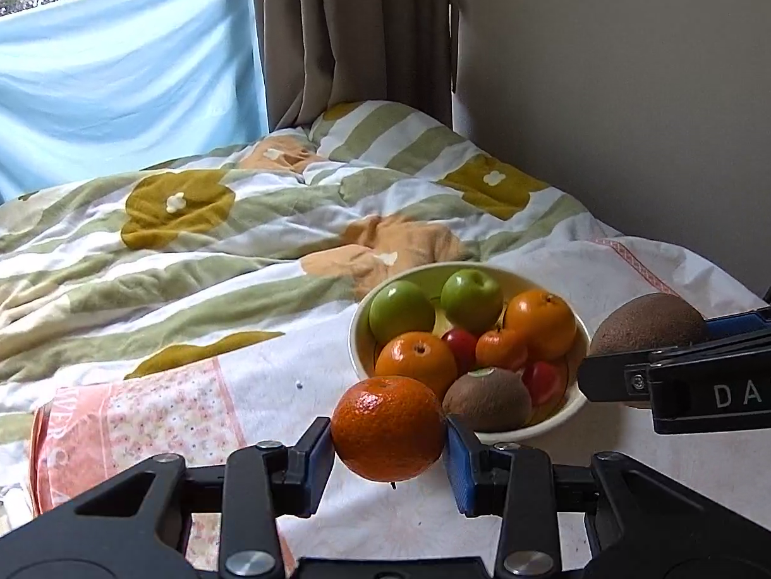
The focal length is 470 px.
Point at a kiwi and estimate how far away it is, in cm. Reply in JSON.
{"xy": [490, 400], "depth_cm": 30.3}
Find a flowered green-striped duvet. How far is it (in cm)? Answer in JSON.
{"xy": [184, 260], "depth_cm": 79.3}
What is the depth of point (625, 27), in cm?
81.8
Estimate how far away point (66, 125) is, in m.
1.11
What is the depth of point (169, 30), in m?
1.12
